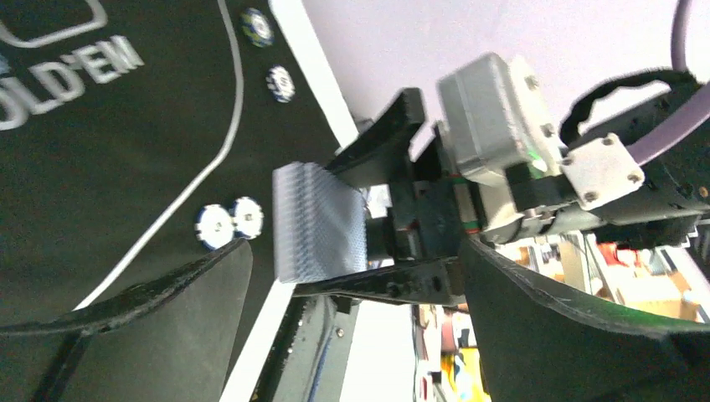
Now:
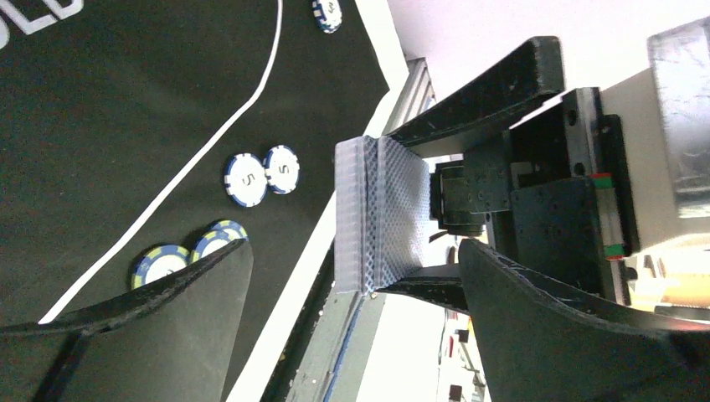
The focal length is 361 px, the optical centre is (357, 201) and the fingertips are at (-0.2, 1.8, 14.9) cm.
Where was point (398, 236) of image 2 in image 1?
[329, 245]
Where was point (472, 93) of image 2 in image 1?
[375, 130]
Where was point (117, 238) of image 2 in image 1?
[103, 278]
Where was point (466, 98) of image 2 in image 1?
[371, 134]
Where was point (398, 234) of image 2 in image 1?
[329, 243]
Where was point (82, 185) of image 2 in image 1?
[77, 231]
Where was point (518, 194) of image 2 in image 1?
[417, 202]
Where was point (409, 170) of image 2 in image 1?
[338, 192]
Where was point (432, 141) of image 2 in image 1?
[350, 168]
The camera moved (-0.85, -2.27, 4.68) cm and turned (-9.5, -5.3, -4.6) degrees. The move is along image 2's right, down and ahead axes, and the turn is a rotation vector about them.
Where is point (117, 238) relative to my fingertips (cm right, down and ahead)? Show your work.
Same point in image 1: (103, 278)
Lens distortion: small
Corrected for the turn = (103, 278) rotated by (9.5, 5.3, 4.6) degrees = (151, 197)
Disparity in y = 197 − 238 = -41 px
Pixels from centre = 197 − 201 = -4 px
Depth = (focal length × move down − pixels from centre × move ahead) / disparity = (361 × (-2.27) − (-4) × 4.68) / (-41) = (-819.47 − (-18.72)) / (-41) = -800.75 / (-41) = 19.5 cm
Right of the camera = (x − centre x) × depth / focal length = (117 − 357) × 19.5 / 361 = -13.0 cm
Down from the camera = (y − centre y) × depth / focal length = (238 − 201) × 19.5 / 361 = 2.0 cm
From the fingertips = (right, down, depth) − fingertips = (-13.0, 2.0, 19.5) − (-0.2, 1.8, 14.9) = (-12.8, 0.2, 4.6) cm
Would the fingertips close on that exact spot? no
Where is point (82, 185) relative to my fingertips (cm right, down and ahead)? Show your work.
Same point in image 1: (77, 231)
Lens distortion: small
Corrected for the turn = (77, 231) rotated by (9.5, 5.3, 4.6) degrees = (127, 151)
Disparity in x = 127 − 82 = 45 px
Pixels from centre = 127 − 357 = -230 px
Depth = (focal length × move right − pixels from centre × move ahead) / disparity = (361 × (-0.85) − (-230) × 4.68) / 45 = (-306.85 − (-1076.4)) / 45 = 769.55 / 45 = 17.1 cm
Right of the camera ≈ -13.2 cm
Down from the camera ≈ -0.8 cm
From the fingertips = (right, down, depth) − fingertips = (-13.2, -0.8, 17.1) − (-0.2, 1.8, 14.9) = (-13.0, -2.6, 2.2) cm
Would the fingertips close on that exact spot? no
